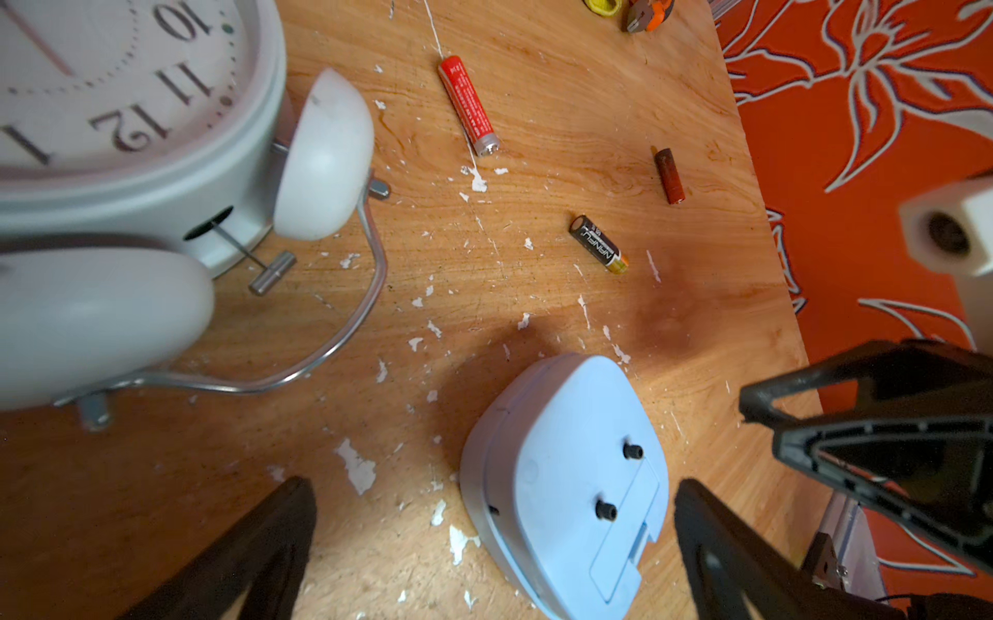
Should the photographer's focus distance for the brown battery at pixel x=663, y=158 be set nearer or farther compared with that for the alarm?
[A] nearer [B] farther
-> [B]
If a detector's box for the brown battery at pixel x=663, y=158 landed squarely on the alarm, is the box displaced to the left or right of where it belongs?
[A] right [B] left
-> [B]
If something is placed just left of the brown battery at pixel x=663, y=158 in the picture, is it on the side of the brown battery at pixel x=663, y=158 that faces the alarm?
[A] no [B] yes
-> [B]
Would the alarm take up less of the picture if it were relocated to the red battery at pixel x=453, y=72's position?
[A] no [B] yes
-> [B]
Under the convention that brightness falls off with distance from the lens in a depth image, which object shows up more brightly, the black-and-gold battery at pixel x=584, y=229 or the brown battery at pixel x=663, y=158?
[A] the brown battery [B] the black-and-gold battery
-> [B]
